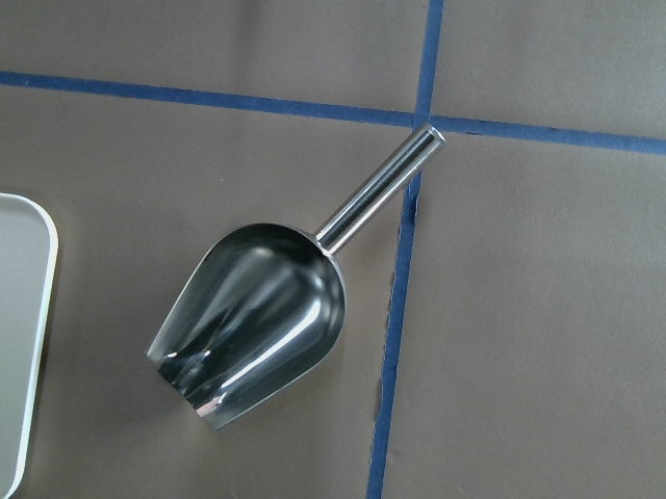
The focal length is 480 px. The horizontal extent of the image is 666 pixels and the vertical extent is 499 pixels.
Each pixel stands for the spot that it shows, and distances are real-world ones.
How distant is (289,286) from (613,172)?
0.230 metres

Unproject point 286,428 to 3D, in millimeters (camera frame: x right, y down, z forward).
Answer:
(-33, 124, 331)

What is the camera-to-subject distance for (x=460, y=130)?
331mm

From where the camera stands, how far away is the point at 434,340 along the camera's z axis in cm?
32.7

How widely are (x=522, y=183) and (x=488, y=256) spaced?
0.180ft

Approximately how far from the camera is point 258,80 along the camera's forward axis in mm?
341

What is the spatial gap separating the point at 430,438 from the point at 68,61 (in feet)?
1.219

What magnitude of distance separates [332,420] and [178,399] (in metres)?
0.108

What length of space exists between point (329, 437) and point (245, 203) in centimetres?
17.2

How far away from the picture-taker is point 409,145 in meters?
0.278

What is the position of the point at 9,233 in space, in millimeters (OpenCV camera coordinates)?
(-232, -10, 343)

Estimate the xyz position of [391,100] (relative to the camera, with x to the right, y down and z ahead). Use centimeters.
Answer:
(4.0, -10.3, 33.4)

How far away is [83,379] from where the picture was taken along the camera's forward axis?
1.118 ft

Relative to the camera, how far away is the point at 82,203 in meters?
0.346

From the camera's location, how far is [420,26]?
33.5cm

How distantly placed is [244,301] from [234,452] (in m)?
0.112

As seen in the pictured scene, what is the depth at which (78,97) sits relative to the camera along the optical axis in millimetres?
349

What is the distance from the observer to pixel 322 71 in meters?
0.338
